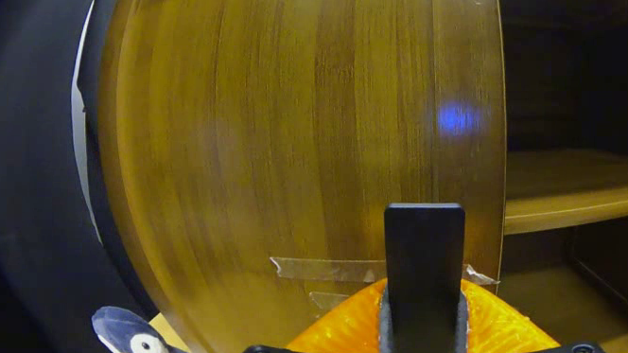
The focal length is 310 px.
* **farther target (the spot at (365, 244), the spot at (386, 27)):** The spot at (365, 244)
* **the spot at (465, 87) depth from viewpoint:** 11.5 cm
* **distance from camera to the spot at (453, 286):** 10.2 cm
